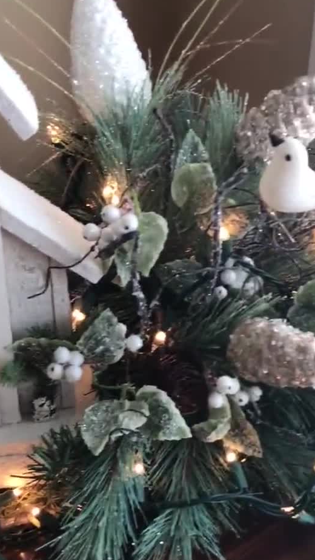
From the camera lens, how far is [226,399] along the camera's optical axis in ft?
1.93

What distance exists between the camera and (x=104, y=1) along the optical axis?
0.69 metres

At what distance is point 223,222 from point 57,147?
219 millimetres

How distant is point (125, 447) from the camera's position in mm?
585

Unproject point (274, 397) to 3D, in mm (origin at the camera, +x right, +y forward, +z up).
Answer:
(105, 635, -106)

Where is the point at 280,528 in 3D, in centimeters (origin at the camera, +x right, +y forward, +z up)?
(12, 69, -25)

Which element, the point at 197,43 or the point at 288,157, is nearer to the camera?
the point at 288,157

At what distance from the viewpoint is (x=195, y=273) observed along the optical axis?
2.02ft

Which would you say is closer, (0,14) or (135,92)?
(135,92)

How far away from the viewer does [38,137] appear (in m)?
1.10

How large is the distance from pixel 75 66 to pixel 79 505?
0.41 metres

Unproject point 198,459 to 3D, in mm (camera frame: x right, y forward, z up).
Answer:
(36, 615, -157)

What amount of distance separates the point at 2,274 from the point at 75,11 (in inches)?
10.6

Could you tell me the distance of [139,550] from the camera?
0.59 metres

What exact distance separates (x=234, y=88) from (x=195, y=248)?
72 centimetres

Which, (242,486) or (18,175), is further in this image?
(18,175)

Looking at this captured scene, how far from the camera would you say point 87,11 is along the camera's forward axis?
2.25 feet

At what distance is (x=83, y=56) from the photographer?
69 centimetres

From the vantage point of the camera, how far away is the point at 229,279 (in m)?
0.62

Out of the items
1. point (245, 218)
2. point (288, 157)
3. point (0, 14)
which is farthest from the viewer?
point (0, 14)

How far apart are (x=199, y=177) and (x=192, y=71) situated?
847 millimetres

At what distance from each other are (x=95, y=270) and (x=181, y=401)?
0.49 ft

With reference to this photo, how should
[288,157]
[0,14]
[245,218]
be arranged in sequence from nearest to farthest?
[288,157]
[245,218]
[0,14]
